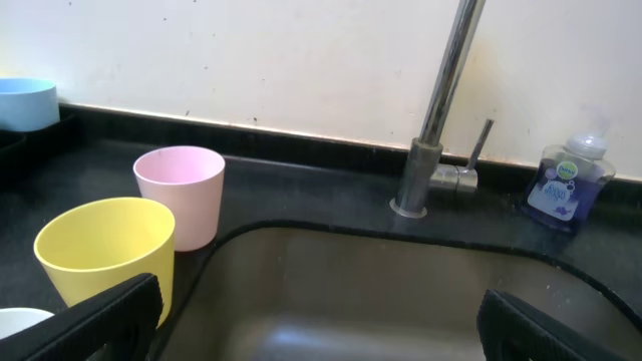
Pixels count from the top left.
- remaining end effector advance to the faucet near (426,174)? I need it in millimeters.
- Around 240 mm forward.
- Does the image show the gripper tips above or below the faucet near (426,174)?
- In the image, the gripper tips are below the faucet near (426,174).
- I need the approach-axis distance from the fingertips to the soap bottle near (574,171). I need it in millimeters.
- Around 259 mm forward.
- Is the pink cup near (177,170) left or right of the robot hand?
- Left, judging by the image.
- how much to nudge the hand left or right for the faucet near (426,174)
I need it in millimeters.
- 99 mm to the right, approximately.
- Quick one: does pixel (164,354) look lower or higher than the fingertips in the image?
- Pixel (164,354) is lower in the image.
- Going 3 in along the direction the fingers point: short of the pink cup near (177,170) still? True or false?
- true
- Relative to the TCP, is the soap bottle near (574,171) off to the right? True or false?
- true
